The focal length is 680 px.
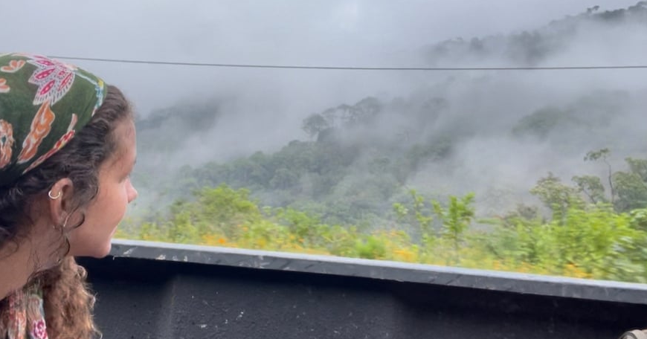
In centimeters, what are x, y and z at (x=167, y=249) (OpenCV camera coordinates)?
(-52, 27, 227)

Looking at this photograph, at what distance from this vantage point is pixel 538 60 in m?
9.69

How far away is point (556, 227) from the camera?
314 centimetres

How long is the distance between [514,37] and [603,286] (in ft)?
26.4

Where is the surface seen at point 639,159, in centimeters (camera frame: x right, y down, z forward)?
(232, -7, 512)

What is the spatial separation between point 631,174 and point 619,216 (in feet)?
4.83

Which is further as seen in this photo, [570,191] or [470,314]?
[570,191]

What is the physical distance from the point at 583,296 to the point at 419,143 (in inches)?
208

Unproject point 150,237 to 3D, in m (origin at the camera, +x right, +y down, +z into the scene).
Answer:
(-0.87, 0.34, 3.40)

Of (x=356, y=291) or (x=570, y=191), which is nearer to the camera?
(x=356, y=291)

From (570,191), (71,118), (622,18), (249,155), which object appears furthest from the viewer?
(622,18)

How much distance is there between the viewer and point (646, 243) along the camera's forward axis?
2.68 m

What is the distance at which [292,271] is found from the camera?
2.16 metres

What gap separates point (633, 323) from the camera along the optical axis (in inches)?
79.4

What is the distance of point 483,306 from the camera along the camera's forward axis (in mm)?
2127

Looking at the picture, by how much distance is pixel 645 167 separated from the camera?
4.66 meters

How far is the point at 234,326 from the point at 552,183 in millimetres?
3223

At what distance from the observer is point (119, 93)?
1350 mm

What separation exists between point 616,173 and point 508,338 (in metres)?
2.93

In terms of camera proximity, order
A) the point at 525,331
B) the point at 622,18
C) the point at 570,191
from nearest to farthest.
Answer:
the point at 525,331 → the point at 570,191 → the point at 622,18

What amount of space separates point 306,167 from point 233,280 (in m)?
3.46

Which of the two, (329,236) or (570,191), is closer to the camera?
(329,236)

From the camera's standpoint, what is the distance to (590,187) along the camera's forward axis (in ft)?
14.6
